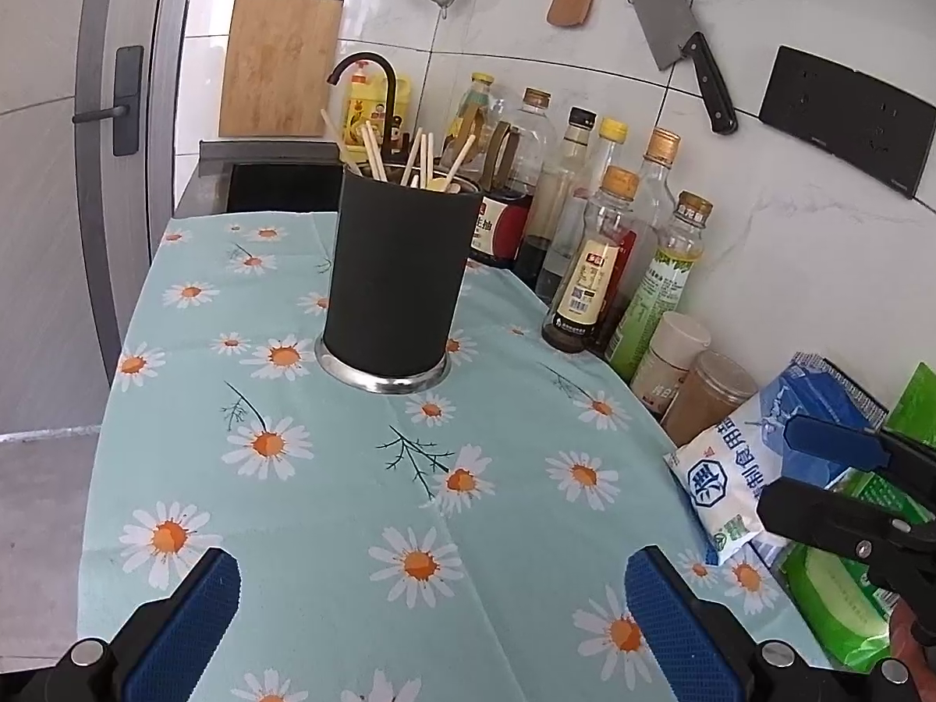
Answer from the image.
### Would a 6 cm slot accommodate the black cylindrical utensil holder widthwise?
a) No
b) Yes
a

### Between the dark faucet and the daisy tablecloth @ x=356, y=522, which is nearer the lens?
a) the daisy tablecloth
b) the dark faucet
a

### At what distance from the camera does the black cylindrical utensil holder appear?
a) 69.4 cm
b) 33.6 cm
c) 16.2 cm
b

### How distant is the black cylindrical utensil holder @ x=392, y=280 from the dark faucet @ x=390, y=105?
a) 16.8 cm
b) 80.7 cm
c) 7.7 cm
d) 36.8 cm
b

